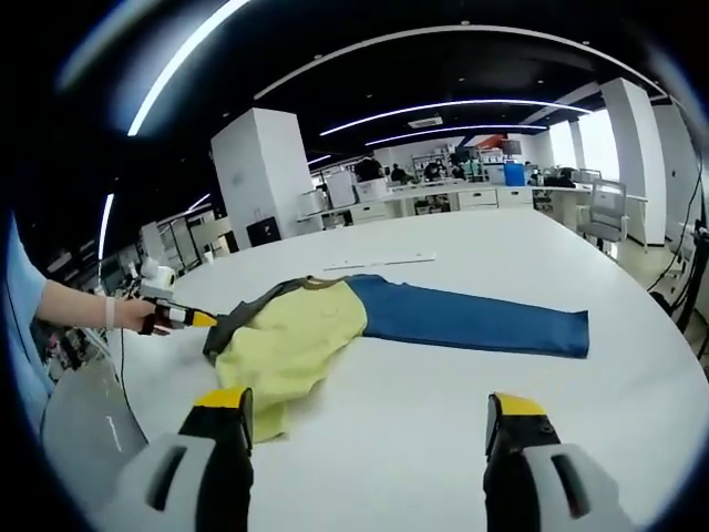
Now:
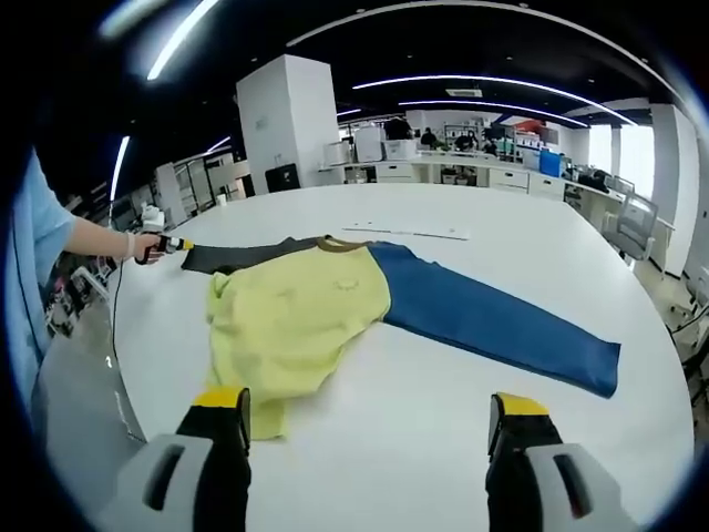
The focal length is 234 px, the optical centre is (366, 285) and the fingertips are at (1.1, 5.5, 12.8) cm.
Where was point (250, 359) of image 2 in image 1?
[251, 375]
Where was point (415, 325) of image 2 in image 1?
[391, 333]
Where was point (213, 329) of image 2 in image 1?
[218, 362]
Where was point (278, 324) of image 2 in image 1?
[272, 349]
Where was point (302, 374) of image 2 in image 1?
[296, 379]
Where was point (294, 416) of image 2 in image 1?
[292, 417]
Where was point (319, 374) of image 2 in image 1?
[311, 378]
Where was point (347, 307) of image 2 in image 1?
[330, 329]
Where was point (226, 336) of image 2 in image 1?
[228, 364]
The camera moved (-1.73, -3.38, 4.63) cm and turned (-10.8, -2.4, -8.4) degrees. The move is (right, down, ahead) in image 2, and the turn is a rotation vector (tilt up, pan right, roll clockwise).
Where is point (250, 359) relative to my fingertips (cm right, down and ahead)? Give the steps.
In image 1: (251, 375)
Lens distortion: noticeable, but triangulation still works here
Corrected for the turn = (251, 375) rotated by (10.8, 2.4, 8.4) degrees = (260, 311)
Disparity in y = 311 - 359 = -48 px
Pixels from centre = 311 - 285 = 26 px
Depth = (focal length · move down - pixels from centre · move ahead) / disparity = (234 · (-3.38) - 26 · 4.63) / (-48) = (-790.92 - 120.38) / (-48) = -911.3 / (-48) = 19.0 cm
Right of the camera ≈ -10.7 cm
Down from the camera ≈ 6.9 cm
Offset = (right, down, depth) - fingertips = (-10.7, 6.9, 19.0) - (1.1, 5.5, 12.8) = (-11.8, 1.4, 6.2) cm
If I closed now, would that point be between the fingertips? no
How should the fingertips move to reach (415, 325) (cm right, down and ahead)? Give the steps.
In image 1: (391, 333)
Lens distortion: small
Corrected for the turn = (391, 333) rotated by (10.8, 2.4, 8.4) degrees = (396, 292)
Disparity in y = 292 - 325 = -33 px
Pixels from centre = 292 - 285 = 7 px
Depth = (focal length · move down - pixels from centre · move ahead) / disparity = (234 · (-3.38) - 7 · 4.63) / (-33) = (-790.92 - 32.41) / (-33) = -823.33 / (-33) = 24.9 cm
Right of the camera ≈ 5.4 cm
Down from the camera ≈ 4.4 cm
Offset = (right, down, depth) - fingertips = (5.4, 4.4, 24.9) - (1.1, 5.5, 12.8) = (4.3, -1.1, 12.1) cm
If I closed now, would that point be between the fingertips? no
